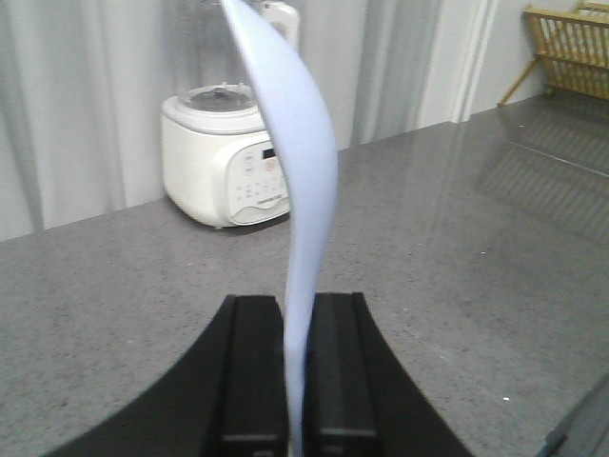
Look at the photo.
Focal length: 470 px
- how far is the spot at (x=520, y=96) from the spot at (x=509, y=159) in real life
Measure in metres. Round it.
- About 0.49 m.
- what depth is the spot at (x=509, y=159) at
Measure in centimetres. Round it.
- About 104 cm.
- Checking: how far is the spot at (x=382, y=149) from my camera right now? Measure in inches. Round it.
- About 42 in.
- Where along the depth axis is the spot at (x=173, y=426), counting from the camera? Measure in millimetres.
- About 67 mm.
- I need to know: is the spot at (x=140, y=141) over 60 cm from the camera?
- Yes.
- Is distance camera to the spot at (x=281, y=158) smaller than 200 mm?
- Yes.
